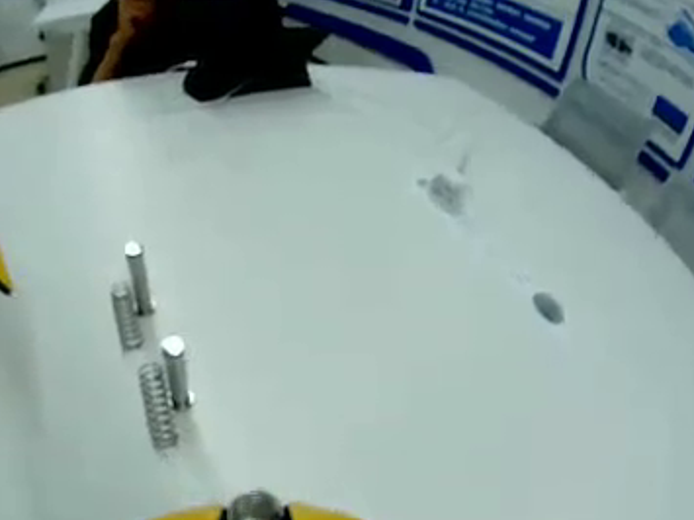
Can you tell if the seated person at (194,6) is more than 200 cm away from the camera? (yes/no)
No
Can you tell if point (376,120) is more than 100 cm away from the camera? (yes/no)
No
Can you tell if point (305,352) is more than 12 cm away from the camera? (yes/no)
Yes
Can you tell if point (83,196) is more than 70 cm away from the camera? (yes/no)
No
